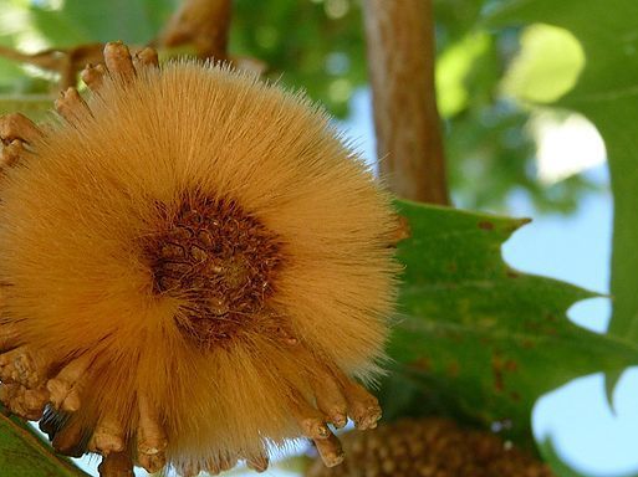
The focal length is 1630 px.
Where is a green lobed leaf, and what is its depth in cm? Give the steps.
Position in the image: (484, 326)
Endpoints: (399, 249), (554, 388)
Apparent size = sqrt((554 - 399)^2 + (388 - 249)^2) = 208 px
Actual size ≈ 1.8 cm
Depth = focal length * actual size / apparent size = 1630 * 1.8 / 208 = 14.1 cm
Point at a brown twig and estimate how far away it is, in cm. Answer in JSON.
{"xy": [49, 59], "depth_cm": 13.5}
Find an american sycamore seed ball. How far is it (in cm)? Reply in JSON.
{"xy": [179, 271], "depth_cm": 10.9}
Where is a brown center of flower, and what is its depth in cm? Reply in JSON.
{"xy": [212, 265], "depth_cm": 10.8}
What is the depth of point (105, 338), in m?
0.11
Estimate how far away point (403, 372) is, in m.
0.15
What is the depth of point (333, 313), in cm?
10.7
